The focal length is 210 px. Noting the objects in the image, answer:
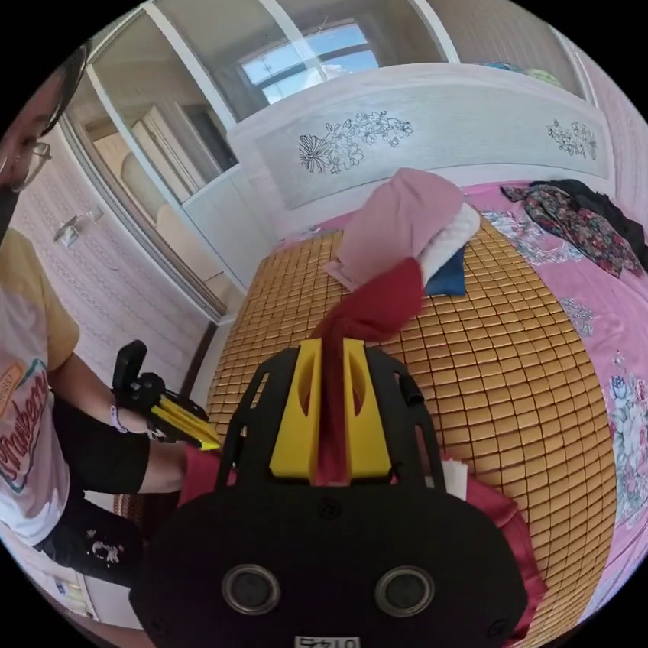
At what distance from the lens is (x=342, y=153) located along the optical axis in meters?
0.560

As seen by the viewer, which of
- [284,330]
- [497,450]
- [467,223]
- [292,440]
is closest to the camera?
[292,440]

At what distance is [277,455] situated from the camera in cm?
5.9

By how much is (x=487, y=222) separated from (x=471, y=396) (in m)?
0.517

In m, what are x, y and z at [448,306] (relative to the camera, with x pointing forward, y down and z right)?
(0.360, -0.037, 0.234)

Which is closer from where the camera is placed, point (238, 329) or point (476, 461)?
point (476, 461)

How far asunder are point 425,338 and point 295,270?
433 millimetres

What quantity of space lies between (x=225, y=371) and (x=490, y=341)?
55.7cm

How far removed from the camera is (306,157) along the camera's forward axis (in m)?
0.575

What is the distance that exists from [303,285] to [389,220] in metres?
0.277

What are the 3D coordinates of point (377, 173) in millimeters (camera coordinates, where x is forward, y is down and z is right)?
(599, -498, 173)

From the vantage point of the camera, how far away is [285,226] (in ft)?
2.520

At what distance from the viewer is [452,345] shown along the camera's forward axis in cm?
31.1

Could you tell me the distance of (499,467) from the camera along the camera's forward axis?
0.584 ft

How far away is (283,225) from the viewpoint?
0.764 metres

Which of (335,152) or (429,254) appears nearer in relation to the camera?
(429,254)

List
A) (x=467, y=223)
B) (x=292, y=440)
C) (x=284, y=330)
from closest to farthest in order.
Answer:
(x=292, y=440)
(x=467, y=223)
(x=284, y=330)

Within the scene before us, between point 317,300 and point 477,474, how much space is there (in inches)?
17.77

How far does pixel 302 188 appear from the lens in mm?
654

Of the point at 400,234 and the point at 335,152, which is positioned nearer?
the point at 400,234

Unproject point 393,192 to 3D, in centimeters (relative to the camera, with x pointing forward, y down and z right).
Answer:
(39.2, -28.0, 14.3)

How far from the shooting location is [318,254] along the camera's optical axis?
0.639m
